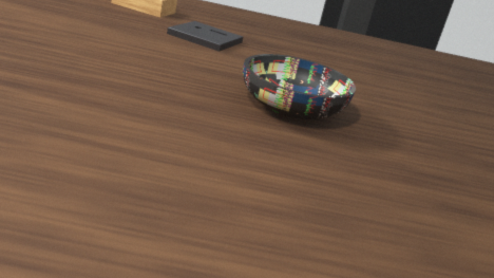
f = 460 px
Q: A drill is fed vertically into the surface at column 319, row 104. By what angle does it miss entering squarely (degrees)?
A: 82
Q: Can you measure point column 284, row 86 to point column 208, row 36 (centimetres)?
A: 15
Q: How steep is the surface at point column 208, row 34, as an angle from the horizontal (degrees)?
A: 0
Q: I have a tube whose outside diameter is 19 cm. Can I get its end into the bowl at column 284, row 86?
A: no
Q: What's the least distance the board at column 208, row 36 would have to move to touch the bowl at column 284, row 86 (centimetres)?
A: 10
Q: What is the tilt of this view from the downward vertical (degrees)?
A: 63
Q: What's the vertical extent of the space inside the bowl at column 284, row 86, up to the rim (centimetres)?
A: 3
